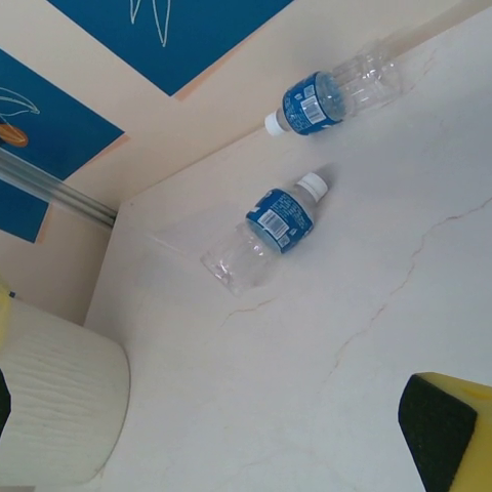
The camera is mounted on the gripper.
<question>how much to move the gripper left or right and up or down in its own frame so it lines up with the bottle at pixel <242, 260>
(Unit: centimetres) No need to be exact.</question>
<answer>right by 4 cm, down by 14 cm</answer>
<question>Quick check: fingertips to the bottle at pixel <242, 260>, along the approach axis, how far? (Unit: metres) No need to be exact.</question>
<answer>0.31 m</answer>
